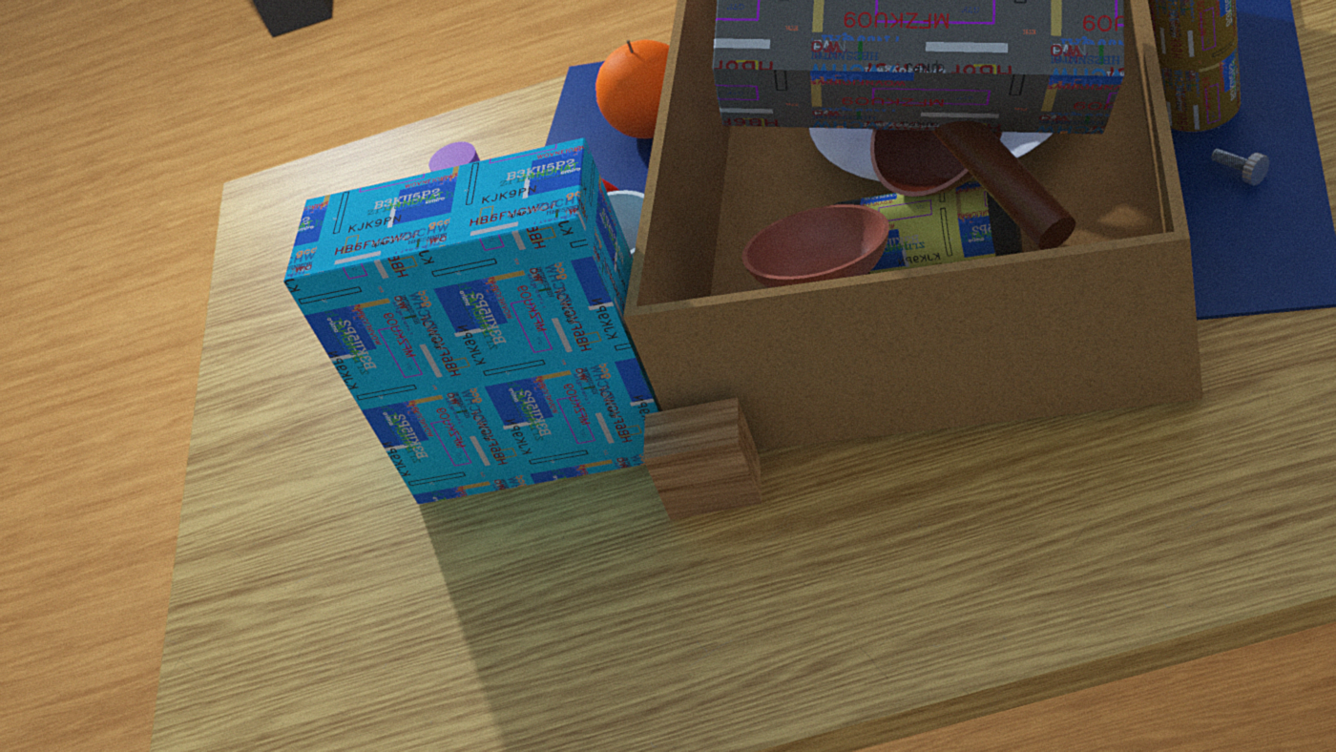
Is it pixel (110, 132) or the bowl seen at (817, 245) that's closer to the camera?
the bowl seen at (817, 245)
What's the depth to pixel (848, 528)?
~91.8 centimetres
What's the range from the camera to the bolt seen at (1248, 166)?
~100.0 centimetres
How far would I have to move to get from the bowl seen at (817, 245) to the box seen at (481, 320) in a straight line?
~22.2 centimetres
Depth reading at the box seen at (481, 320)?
~91.3 centimetres
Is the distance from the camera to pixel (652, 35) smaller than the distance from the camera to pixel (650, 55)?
no
